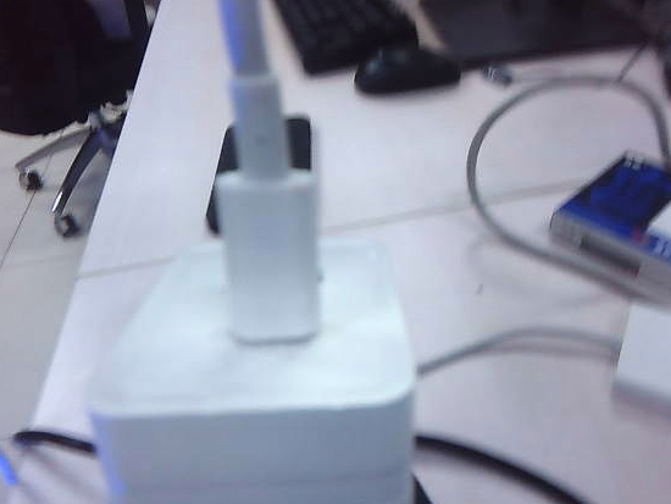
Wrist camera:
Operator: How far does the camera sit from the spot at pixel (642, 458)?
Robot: 27.0 cm
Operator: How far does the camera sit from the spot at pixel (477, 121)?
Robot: 54.0 cm
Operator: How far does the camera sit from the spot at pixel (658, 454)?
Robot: 27.0 cm
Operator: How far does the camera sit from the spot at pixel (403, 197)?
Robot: 46.0 cm
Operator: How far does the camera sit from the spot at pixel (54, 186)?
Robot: 202.2 cm
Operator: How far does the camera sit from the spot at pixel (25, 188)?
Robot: 201.7 cm
